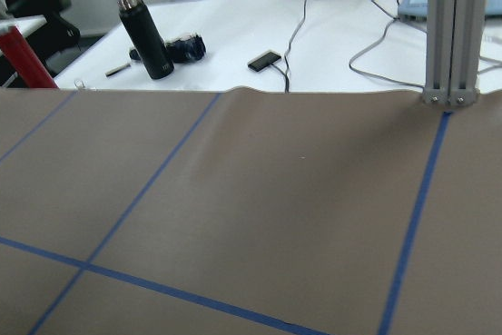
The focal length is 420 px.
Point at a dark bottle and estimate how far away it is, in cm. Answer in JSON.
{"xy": [145, 41], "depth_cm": 104.3}
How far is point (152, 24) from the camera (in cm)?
103.6
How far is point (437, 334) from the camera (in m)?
0.386
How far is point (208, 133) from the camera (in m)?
0.701
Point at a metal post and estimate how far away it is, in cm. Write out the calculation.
Position in the image: (453, 46)
Opposite edges: (426, 51), (479, 53)
Span in the image = √((479 − 426)² + (53 − 51)²) = 53 px
True span ≈ 6.3 cm
Depth = focal length × true span ÷ span in the image = 420 × 6.3 ÷ 53 = 49.9 cm
